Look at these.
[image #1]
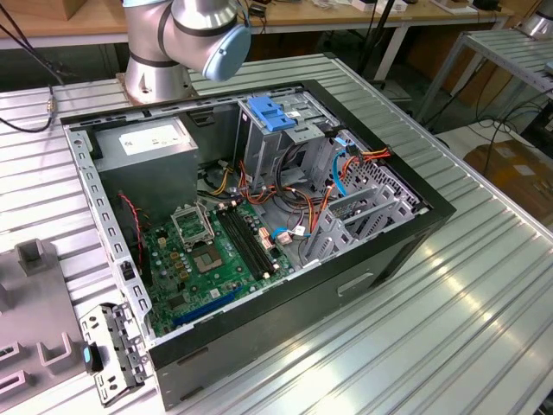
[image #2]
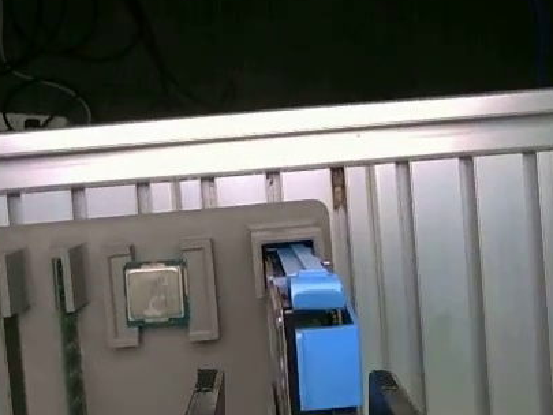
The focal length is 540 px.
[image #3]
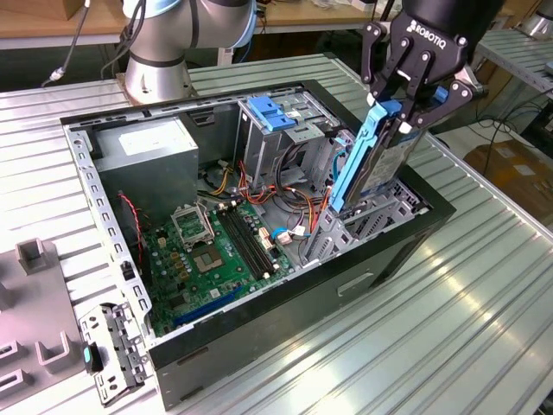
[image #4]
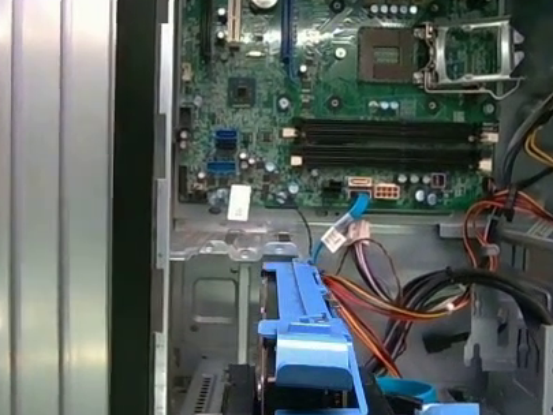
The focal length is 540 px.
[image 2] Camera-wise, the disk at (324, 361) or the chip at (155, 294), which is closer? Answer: disk
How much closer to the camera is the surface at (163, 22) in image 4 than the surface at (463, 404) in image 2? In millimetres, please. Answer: 83
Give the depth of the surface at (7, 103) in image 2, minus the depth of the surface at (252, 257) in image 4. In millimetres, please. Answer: 865
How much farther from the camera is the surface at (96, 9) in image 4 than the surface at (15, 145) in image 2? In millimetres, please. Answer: 101
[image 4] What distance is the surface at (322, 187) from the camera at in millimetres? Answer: 409
